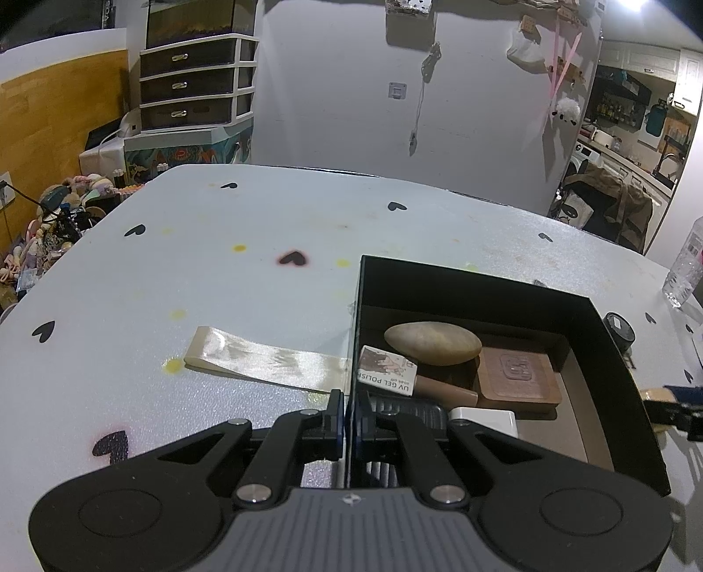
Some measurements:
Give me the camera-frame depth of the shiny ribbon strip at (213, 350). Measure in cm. About 22.2 centimeters from the camera.
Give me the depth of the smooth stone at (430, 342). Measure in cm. About 20.8 centimeters from the camera.
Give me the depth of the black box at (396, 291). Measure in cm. About 23.2 centimeters from the camera.
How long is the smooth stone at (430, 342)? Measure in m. About 0.069 meters.
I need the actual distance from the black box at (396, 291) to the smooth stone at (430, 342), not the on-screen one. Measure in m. Around 0.046 meters, point to point.
